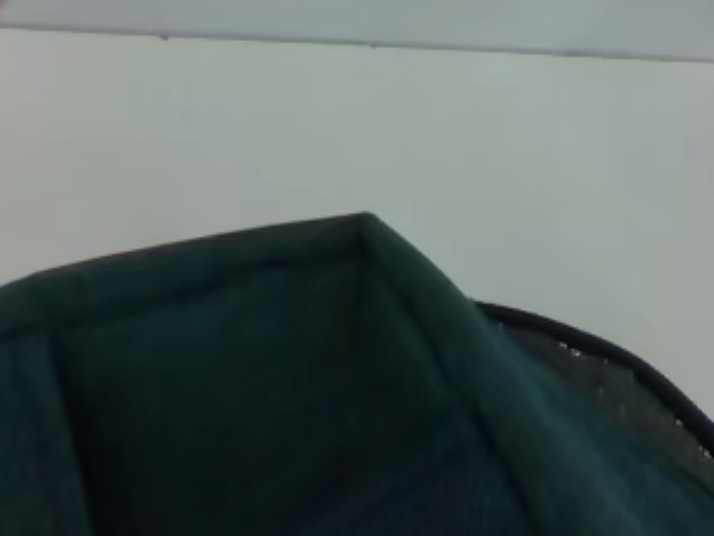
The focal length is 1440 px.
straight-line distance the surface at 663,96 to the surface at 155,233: 430 millimetres.
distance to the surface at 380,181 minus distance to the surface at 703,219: -179 millimetres.
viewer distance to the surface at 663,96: 841 millimetres.
